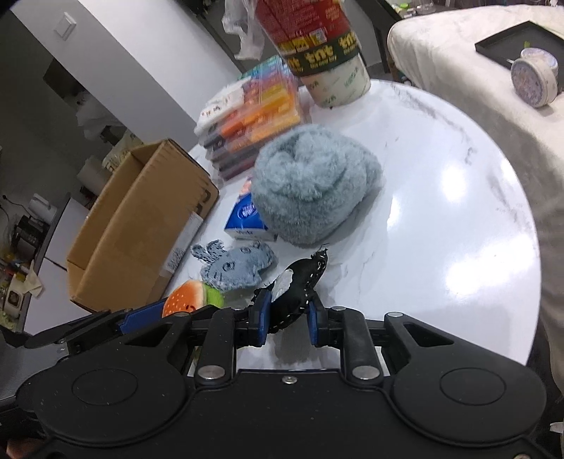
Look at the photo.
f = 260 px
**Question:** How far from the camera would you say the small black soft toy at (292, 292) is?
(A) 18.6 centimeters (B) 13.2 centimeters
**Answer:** (B)

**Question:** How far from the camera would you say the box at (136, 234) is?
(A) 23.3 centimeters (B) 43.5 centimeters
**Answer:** (A)

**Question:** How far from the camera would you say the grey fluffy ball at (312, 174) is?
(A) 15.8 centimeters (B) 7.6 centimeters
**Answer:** (A)

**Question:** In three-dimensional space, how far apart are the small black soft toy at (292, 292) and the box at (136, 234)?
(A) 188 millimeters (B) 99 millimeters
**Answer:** (A)

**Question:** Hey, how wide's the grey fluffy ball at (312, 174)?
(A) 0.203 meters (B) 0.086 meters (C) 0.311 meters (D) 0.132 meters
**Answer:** (B)

